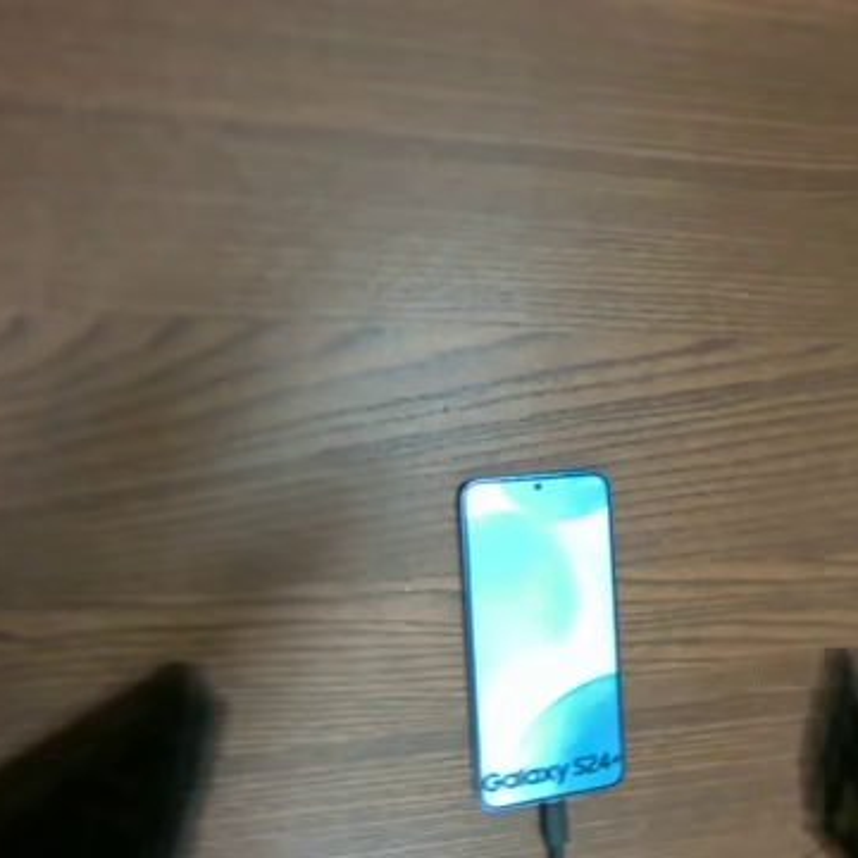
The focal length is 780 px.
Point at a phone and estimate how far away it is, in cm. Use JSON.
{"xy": [537, 520], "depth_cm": 37.3}
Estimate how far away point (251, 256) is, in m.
0.346
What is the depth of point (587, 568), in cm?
38.0
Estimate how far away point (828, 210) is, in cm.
43.7
